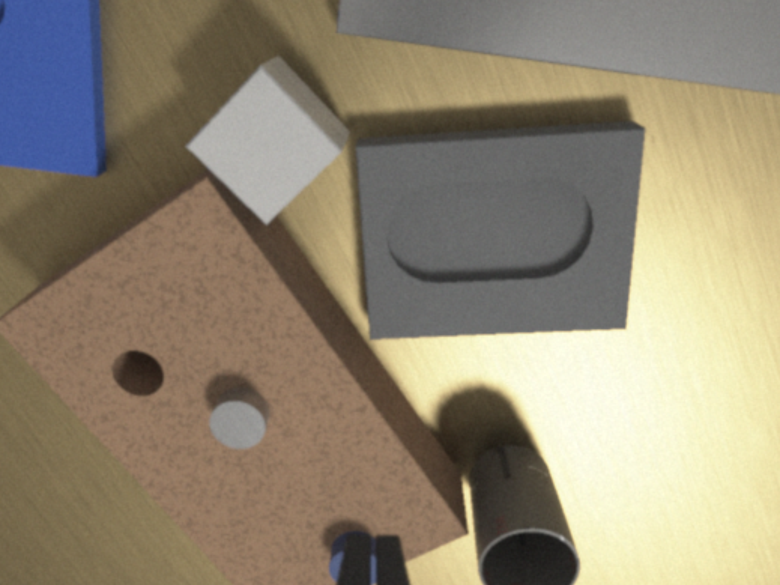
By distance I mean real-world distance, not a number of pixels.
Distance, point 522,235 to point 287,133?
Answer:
About 9.8 centimetres
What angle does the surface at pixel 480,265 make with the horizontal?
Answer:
About 0 deg
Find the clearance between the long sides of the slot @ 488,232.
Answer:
About 3.9 centimetres
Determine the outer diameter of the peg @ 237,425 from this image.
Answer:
About 2.1 centimetres
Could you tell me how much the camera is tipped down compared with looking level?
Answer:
About 67 deg
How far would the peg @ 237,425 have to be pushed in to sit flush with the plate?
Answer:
About 1.0 centimetres
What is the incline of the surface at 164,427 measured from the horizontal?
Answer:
About 0 deg
